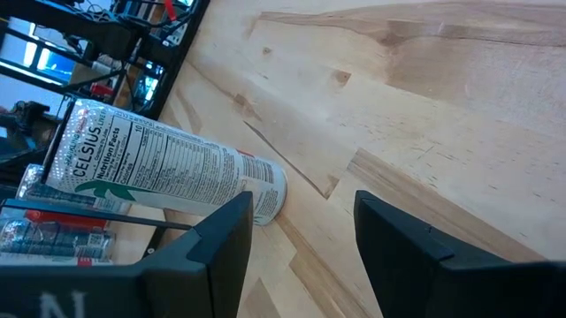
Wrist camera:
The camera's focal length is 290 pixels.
Q1. Need depth of the spot at column 173, row 205 from the camera.
A1. 19.5 cm

Q2. Need depth of the spot at column 322, row 293 from the camera.
A2. 18.9 cm

Q3. Need depth of the spot at column 378, row 17 from the camera.
A3. 21.7 cm

Q4. Need depth of the spot at column 487, row 100 from the camera.
A4. 14.4 cm

